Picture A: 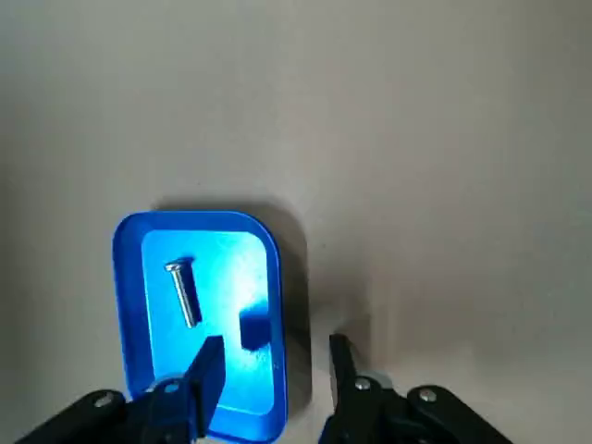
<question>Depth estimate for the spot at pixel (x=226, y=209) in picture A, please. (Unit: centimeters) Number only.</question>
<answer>16.4</answer>
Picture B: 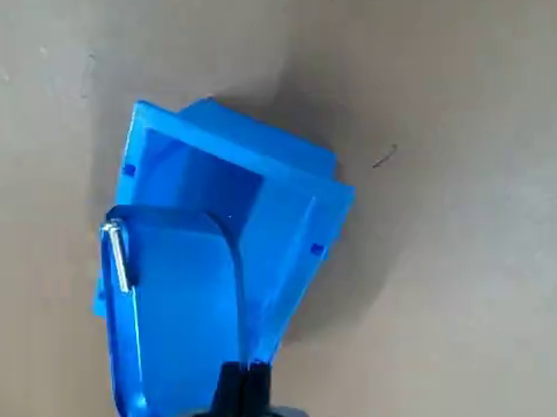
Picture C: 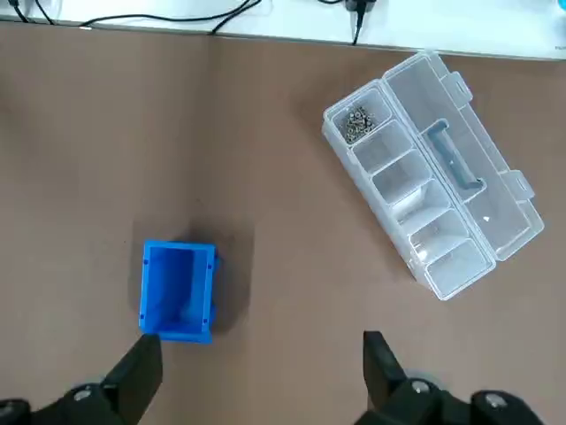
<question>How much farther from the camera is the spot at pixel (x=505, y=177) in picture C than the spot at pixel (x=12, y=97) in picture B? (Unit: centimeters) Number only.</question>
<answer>25.5</answer>
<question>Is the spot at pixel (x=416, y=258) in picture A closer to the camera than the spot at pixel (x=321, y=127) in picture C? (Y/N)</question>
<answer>Y</answer>
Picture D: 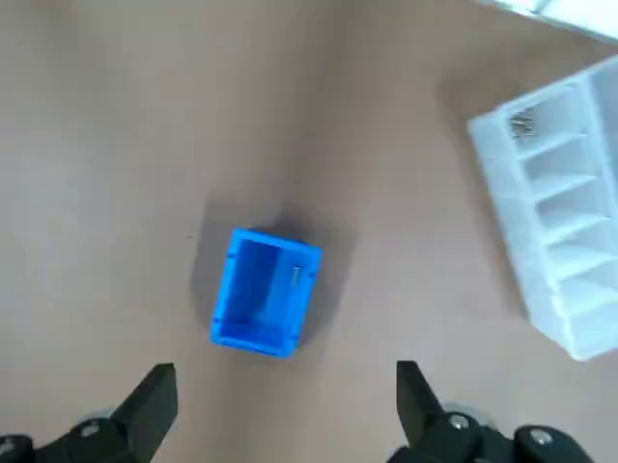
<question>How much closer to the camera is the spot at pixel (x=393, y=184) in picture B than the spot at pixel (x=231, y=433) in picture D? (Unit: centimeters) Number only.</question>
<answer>31.0</answer>
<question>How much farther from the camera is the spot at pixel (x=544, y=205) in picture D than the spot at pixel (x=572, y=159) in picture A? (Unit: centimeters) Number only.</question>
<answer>42.9</answer>
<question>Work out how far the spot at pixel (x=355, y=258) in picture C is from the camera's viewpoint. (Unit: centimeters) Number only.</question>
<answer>62.9</answer>
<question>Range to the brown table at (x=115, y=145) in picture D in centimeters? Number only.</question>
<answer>51.3</answer>
